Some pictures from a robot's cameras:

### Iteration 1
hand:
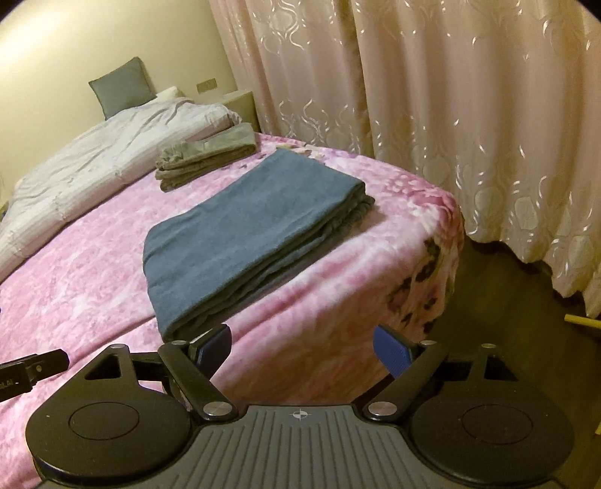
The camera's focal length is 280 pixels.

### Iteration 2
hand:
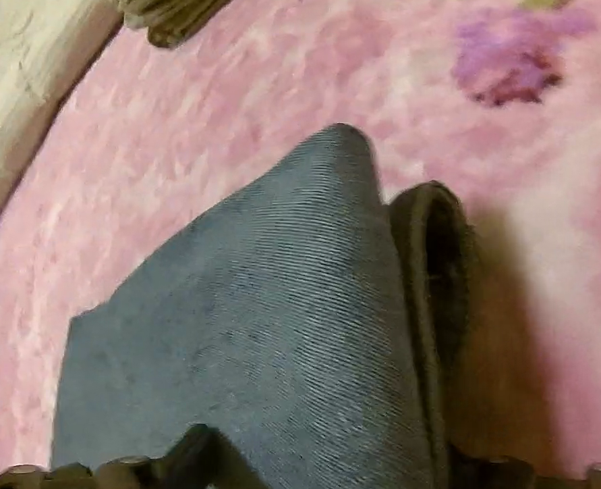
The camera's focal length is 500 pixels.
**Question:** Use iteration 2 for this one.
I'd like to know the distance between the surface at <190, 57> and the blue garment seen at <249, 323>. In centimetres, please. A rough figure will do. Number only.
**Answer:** 37

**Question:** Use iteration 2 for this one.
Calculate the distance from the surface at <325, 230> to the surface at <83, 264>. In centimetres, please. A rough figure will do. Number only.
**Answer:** 45

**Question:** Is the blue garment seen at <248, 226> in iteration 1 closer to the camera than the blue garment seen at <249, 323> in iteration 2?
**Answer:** nope

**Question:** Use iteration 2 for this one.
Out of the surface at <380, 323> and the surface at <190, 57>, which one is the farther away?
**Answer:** surface at <190, 57>

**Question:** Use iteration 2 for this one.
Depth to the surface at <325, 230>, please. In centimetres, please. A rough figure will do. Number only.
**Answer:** 12

